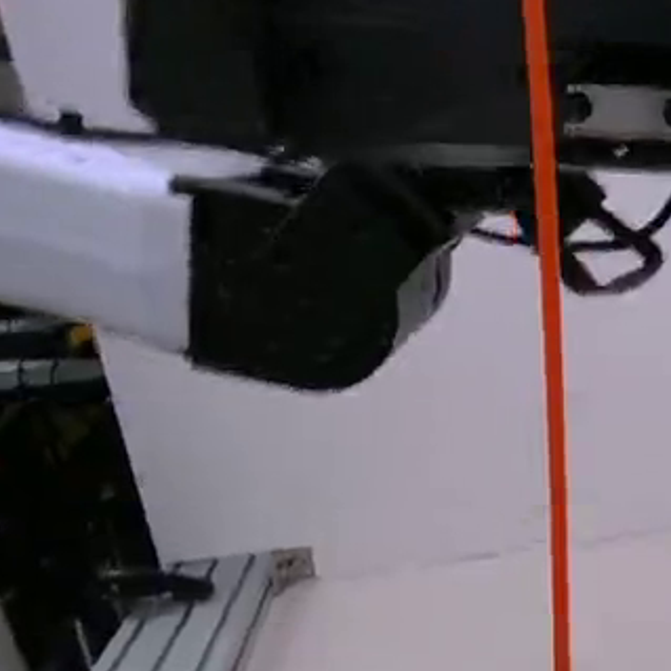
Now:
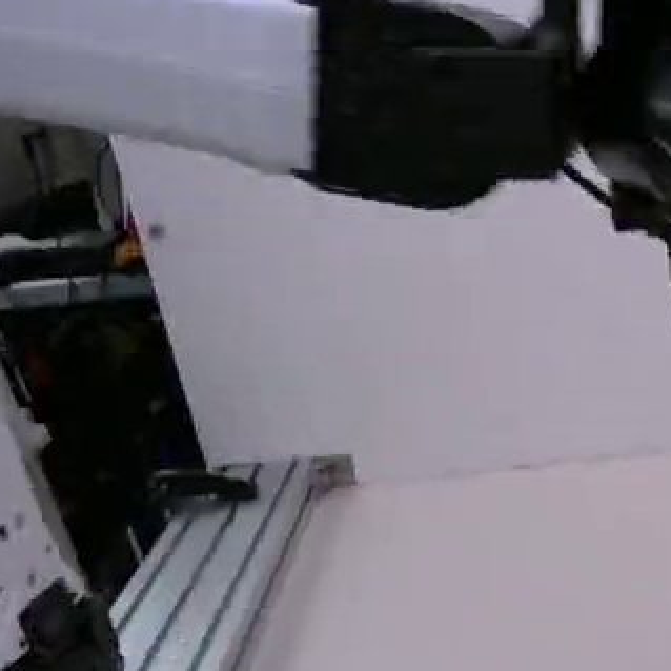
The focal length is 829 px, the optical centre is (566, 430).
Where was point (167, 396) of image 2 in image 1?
[118, 485]
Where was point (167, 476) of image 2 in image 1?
[117, 576]
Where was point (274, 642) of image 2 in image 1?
out of view
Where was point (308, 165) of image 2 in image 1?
moved
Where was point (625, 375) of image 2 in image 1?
[587, 463]
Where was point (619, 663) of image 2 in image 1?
out of view
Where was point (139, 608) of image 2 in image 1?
out of view
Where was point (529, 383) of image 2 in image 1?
[490, 473]
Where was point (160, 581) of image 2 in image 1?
out of view
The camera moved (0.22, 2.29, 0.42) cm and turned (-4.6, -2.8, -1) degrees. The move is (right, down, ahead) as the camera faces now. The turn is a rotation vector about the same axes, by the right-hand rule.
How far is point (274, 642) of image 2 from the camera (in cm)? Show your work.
Match in image 1: out of view, so can't triangulate
Depth by eye: about 68.1 cm
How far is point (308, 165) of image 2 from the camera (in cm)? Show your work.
Match in image 1: it moved, so can't triangulate
Depth by eye: about 24.6 cm
